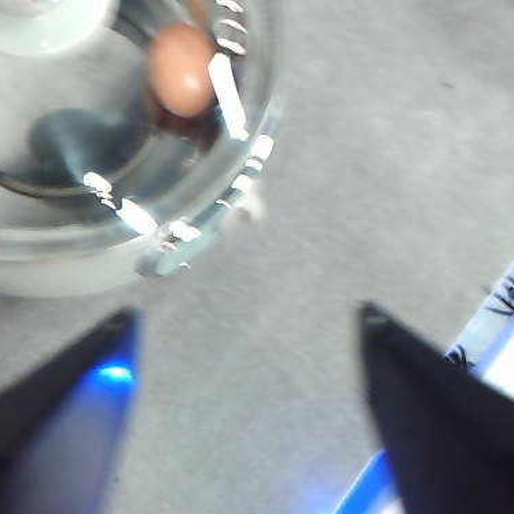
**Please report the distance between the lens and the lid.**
About 26.7cm.

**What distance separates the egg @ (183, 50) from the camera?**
About 37.2cm from the camera.

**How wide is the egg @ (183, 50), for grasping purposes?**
Maybe 3.8cm.

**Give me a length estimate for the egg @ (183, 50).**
Roughly 5.8cm at its longest.

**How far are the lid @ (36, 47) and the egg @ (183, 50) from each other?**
Looks like 12.0cm.

